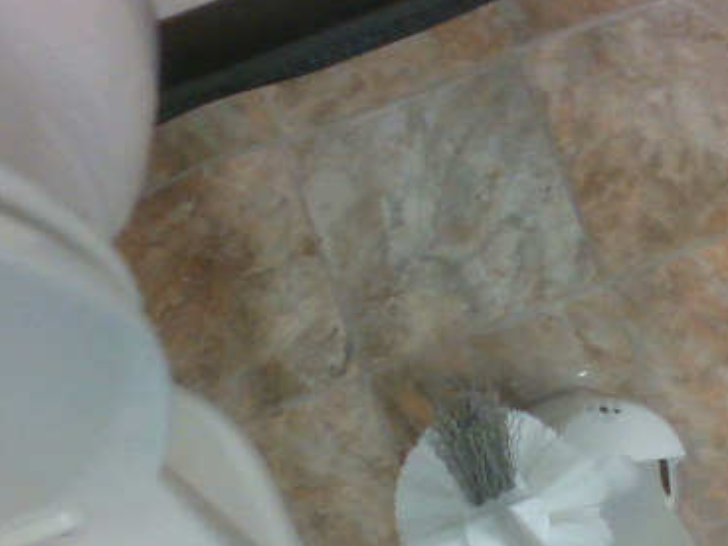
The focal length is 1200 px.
Operator: Could you estimate how far the spot at (351,275) is from the camera? (in cm) Digits only.
Robot: 93.3
Operator: which of the spot at (131,519) and the small white brush holder @ (655,541) does the camera see from farther away
Robot: small white brush holder @ (655,541)
Operator: Find how much deeper the spot at (653,244) is than the spot at (143,461) in this image. (in cm) Digits only.
Robot: 45.7
Operator: Give the depth of the spot at (572,250) relative to the camera. (in cm) Digits only.
Robot: 92.4
Operator: Let me know the depth of the spot at (301,36). (in cm) Digits only.
Robot: 94.7
Operator: What distance separates the spot at (661,325) from the camera? (in cm) Digits only.
Robot: 90.6
